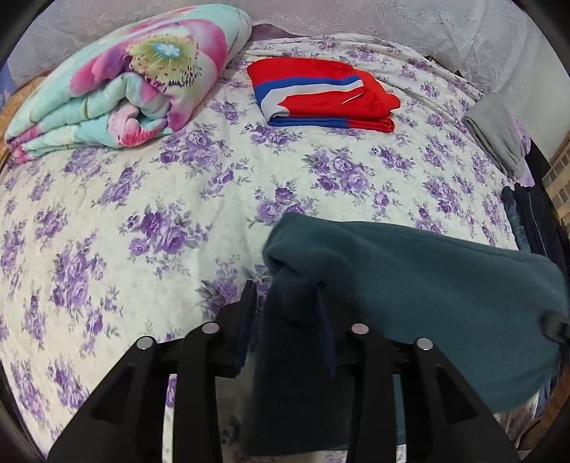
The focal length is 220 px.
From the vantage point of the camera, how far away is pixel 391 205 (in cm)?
20.9

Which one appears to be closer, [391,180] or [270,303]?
[270,303]

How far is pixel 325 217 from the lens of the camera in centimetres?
18.8

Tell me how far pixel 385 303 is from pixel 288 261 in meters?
0.062

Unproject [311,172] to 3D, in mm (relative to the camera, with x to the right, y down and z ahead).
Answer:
(28, -62, 212)

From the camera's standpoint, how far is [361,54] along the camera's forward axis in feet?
1.126

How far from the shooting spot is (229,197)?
18.1 centimetres

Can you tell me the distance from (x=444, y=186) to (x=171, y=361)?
1.145ft

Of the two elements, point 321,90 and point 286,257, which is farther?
point 321,90

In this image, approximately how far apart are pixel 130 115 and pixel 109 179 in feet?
0.230

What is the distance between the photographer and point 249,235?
0.168 metres

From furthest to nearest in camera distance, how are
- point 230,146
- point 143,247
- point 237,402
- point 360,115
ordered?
point 360,115, point 230,146, point 143,247, point 237,402

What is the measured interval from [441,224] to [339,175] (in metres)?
0.137

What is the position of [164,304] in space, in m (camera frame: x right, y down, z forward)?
(-0.076, 0.045, 0.122)

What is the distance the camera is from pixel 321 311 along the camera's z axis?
3.60 inches

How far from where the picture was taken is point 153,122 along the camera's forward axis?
0.179 meters

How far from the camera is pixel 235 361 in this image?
0.064 m

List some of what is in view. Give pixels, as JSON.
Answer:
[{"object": "grey garment", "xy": [499, 132]}, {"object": "folded floral quilt", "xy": [118, 89]}, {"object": "dark teal fleece pants", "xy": [410, 285]}]
